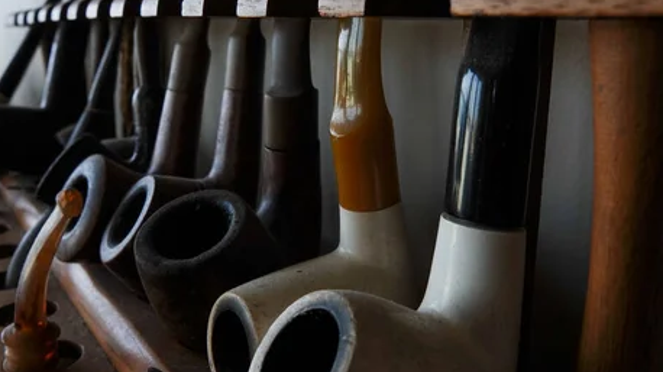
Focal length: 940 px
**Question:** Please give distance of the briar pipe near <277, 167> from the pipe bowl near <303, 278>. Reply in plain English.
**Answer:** Estimated: 5.5 cm.

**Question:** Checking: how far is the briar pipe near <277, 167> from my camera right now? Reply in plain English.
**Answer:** Roughly 29.9 cm from the viewpoint.

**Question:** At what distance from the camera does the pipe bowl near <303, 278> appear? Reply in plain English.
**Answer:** It's 25.4 cm away.

